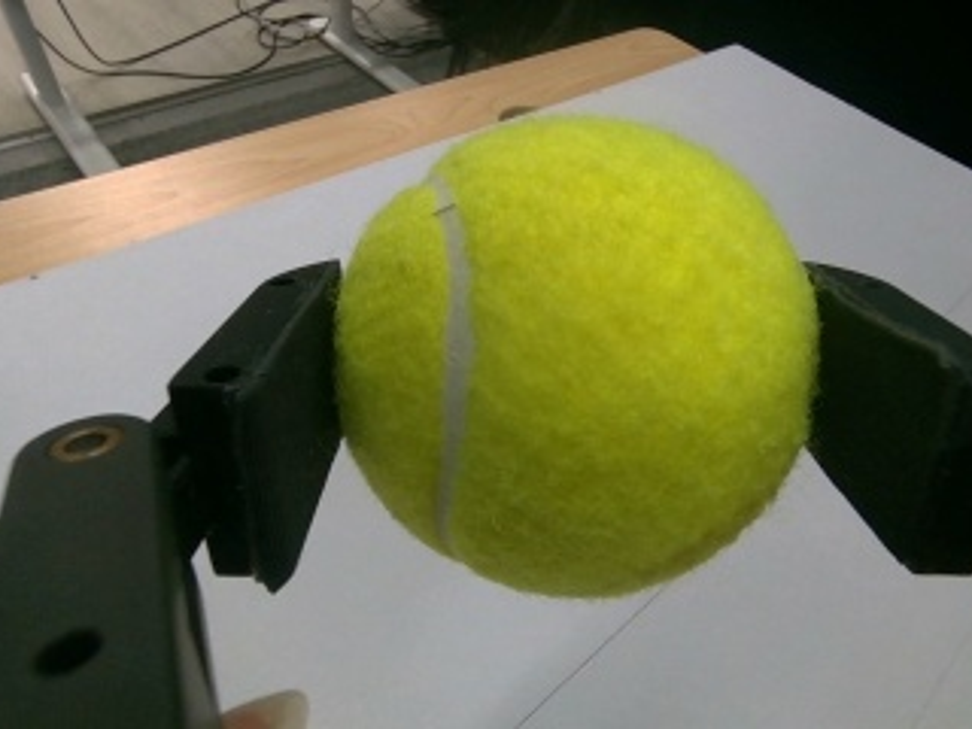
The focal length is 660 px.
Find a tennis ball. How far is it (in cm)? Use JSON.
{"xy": [575, 305], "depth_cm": 7.7}
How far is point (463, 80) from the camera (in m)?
0.56
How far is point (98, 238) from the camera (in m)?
0.38
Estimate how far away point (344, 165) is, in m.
0.46
